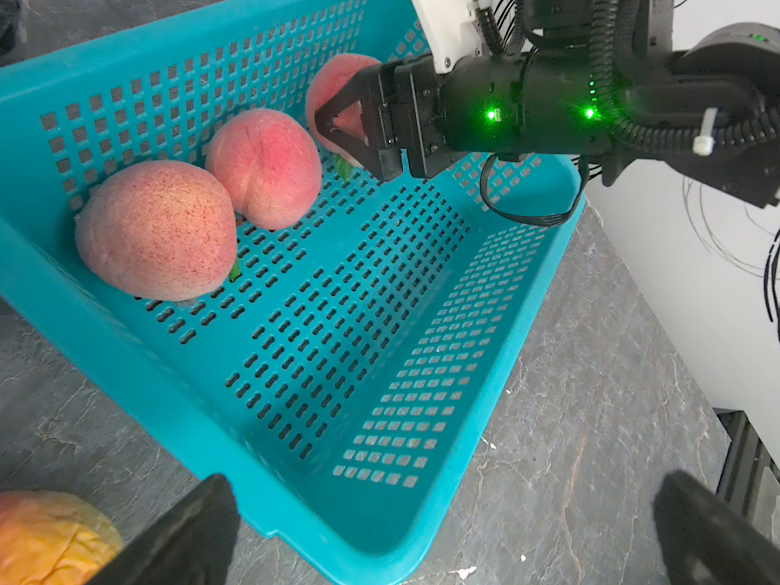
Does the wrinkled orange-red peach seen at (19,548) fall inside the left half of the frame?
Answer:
yes
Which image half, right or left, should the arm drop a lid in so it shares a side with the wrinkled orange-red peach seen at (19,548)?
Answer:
left
